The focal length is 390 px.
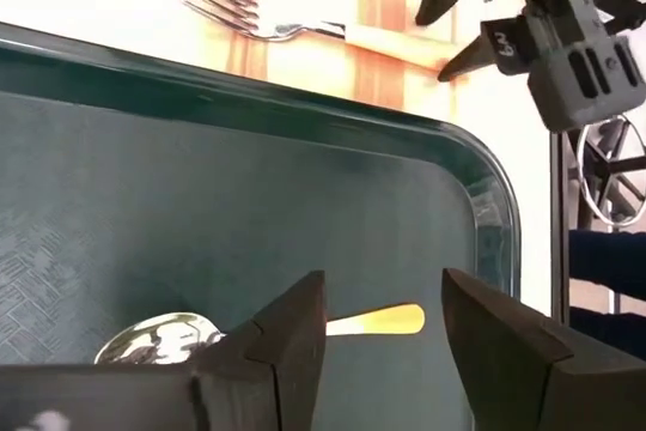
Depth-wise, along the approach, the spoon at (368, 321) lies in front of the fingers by 98 millimetres.
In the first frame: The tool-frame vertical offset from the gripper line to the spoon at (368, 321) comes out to 79 millimetres down.
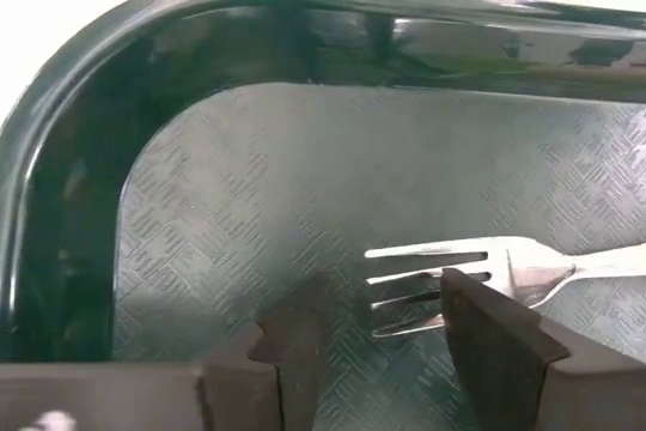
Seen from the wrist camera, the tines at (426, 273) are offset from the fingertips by 14 millimetres right.
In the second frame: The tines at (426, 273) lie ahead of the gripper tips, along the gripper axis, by 8 millimetres.
